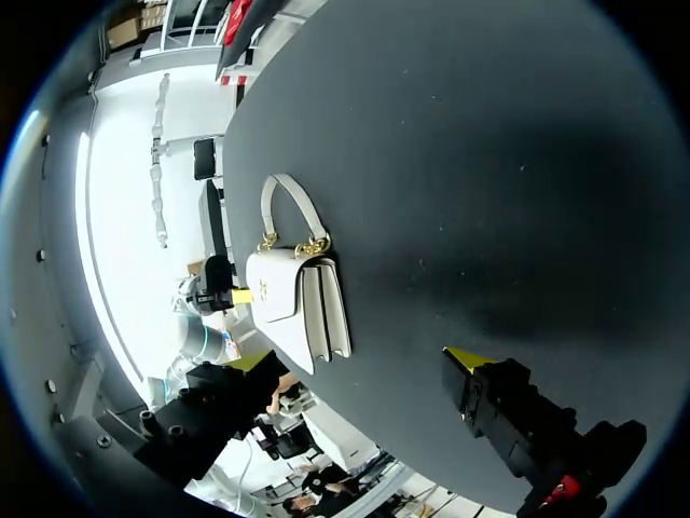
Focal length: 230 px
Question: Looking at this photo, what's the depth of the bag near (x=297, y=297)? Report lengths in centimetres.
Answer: about 21.6 centimetres

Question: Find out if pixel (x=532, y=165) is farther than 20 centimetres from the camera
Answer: no

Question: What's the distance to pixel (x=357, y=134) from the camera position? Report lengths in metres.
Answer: about 0.178 metres

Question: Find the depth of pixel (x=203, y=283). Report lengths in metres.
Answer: about 0.385 metres

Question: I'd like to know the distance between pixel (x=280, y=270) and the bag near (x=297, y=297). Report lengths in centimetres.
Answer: about 3.9 centimetres

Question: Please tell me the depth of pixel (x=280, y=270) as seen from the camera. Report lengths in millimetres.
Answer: about 234 millimetres

